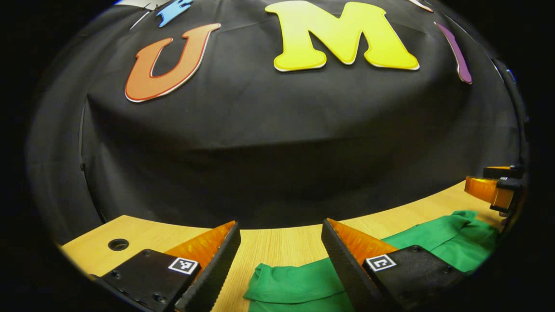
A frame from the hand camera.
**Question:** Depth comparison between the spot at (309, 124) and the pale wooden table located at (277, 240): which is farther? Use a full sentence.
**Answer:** As for the spot at (309, 124) and the pale wooden table located at (277, 240), the farther away is the spot at (309, 124).

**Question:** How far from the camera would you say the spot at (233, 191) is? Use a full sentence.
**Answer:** Relative to the camera, the spot at (233, 191) sits at a depth of 33.9 cm.

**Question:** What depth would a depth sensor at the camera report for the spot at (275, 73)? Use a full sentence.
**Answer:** The camera sees the spot at (275, 73) at a depth of 29.5 cm.

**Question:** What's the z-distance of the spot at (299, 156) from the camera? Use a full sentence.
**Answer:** Measured from the camera, the spot at (299, 156) is 31.7 cm away.

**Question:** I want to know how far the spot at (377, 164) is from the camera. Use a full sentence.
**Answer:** The distance between the lens and the spot at (377, 164) is 31.7 cm.

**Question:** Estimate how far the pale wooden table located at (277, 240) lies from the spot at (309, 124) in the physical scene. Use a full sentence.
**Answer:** Measured in 3D, the distance from the spot at (309, 124) to the pale wooden table located at (277, 240) is 26.0 cm.

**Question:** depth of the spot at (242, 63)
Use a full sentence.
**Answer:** In camera coordinates, the spot at (242, 63) has a depth of 29.6 cm.

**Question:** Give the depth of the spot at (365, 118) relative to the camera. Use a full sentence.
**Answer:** The depth of the spot at (365, 118) is 29.0 cm.

